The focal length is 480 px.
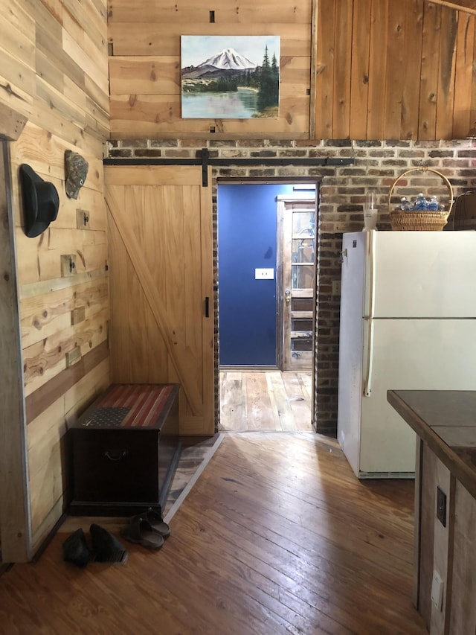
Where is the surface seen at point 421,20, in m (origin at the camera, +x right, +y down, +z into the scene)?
(1.28, -2.08, 3.33)

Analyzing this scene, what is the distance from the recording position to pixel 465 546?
1.43 metres

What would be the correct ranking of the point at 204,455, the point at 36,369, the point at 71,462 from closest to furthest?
the point at 36,369 → the point at 71,462 → the point at 204,455

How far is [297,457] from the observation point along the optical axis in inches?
130

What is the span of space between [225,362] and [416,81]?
11.2 ft

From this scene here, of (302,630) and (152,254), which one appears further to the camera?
(152,254)

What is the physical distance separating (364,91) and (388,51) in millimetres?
308

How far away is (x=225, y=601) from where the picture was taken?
1986 mm

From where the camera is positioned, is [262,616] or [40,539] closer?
[262,616]

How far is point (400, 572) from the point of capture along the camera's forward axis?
2.16m

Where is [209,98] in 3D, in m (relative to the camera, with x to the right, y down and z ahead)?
(-0.20, -1.55, 3.38)

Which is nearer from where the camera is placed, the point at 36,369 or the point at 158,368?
the point at 36,369

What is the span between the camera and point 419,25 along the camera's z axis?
3.33 metres

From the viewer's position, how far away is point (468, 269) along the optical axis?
2.80 m

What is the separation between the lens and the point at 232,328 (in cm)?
550

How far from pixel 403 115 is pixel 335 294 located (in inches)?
54.0

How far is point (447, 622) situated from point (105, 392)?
234 cm

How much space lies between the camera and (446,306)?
112 inches

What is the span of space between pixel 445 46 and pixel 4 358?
3488mm

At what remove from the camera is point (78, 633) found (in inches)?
71.6

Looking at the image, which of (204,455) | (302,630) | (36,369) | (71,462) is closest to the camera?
(302,630)

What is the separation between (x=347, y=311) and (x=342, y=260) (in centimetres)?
43

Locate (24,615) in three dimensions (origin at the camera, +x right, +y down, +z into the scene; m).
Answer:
(-0.85, 1.19, 1.90)
